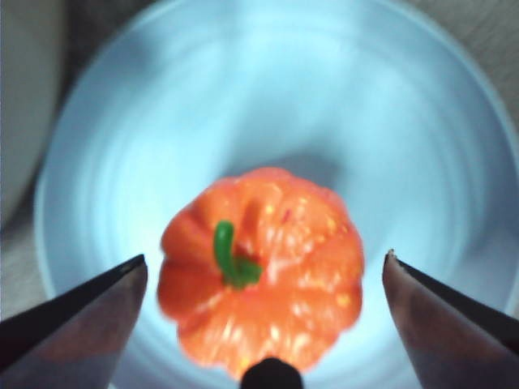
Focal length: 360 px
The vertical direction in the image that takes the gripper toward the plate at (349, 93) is up.
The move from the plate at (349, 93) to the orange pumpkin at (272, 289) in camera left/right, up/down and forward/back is 35 mm to the left, 78 mm down and 44 mm back.
